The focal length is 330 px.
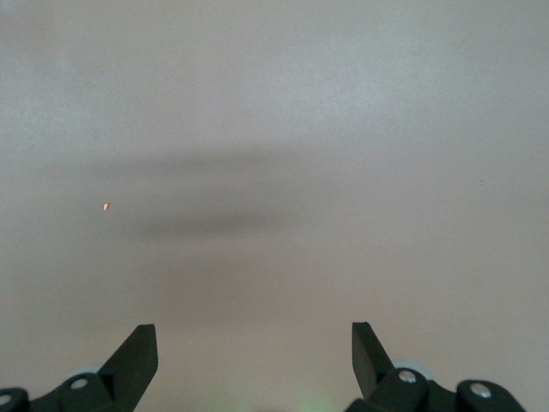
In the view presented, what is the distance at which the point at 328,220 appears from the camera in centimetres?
58.6

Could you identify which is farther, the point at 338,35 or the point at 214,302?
the point at 214,302

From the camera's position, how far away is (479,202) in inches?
22.32

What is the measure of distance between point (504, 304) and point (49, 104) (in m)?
0.89

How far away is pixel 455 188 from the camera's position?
1.845 ft

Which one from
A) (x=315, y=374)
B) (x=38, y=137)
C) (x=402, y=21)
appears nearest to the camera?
(x=402, y=21)

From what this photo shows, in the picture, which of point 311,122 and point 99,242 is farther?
point 99,242

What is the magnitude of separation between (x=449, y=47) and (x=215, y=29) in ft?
1.19

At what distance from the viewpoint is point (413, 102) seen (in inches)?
20.84

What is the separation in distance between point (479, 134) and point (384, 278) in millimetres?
293

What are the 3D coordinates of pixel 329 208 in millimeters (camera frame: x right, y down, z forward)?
(93, 1, 580)

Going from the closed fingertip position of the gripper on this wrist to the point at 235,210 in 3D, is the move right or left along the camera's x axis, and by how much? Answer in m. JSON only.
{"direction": "left", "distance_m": 0.062}

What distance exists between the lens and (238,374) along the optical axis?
0.68 meters

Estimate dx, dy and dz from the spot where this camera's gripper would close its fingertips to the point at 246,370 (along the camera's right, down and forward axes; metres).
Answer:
(-0.051, 0.274, 0.512)

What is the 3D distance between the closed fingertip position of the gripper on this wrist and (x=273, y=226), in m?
0.43

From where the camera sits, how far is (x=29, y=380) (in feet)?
2.31

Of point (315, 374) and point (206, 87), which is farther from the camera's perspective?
point (315, 374)

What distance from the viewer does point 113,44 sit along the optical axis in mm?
524

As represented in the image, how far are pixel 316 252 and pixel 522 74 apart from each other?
17.13 inches

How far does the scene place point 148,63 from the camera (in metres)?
0.53

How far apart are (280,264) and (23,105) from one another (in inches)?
20.41

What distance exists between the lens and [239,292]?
0.63m

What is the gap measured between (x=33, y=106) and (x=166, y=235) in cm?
30.9

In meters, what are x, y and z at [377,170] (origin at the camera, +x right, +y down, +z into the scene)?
(0.169, -0.062, 0.560)

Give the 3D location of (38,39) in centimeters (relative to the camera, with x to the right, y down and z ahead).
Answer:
(-38.1, -26.9, 52.6)

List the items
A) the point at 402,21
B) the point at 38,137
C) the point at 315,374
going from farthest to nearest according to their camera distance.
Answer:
the point at 315,374 → the point at 38,137 → the point at 402,21

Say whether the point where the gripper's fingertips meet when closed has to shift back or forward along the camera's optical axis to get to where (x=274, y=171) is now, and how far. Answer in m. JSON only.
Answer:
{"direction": "forward", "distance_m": 0.403}
